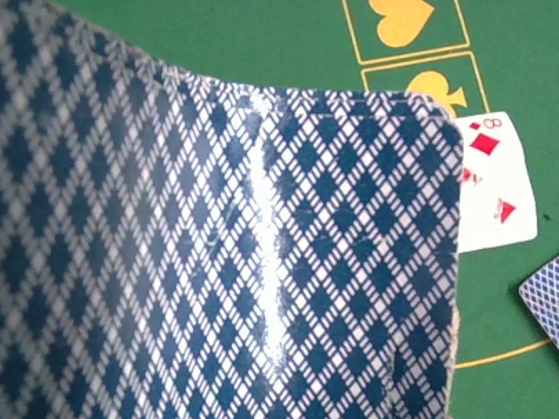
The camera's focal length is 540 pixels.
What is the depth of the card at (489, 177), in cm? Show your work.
Physical size ≈ 6.0 cm
Endpoints: (481, 115), (499, 245)
Size in pixels = √((499 - 481)² + (245 - 115)²) = 131 px
Distance from the camera = focal length × physical size / size in pixels = 540 × 6.0 / 131 = 24.7 cm
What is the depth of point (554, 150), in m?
0.251
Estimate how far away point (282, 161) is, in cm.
5.7
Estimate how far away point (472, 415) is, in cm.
23.1
